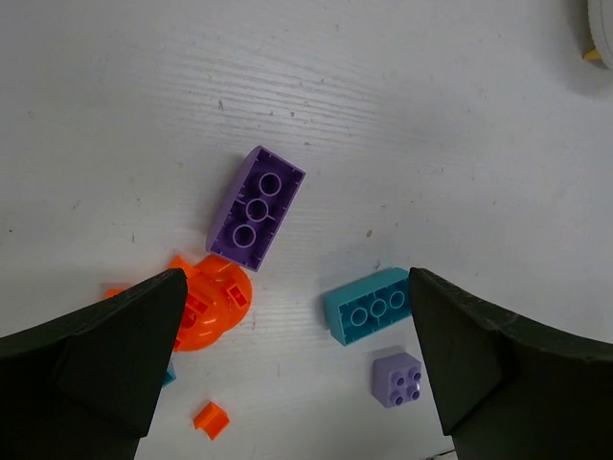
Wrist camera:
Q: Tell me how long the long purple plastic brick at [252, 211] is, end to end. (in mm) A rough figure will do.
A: 62
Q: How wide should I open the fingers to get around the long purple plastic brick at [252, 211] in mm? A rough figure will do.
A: 34
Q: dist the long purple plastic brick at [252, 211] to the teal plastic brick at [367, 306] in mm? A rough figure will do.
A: 104
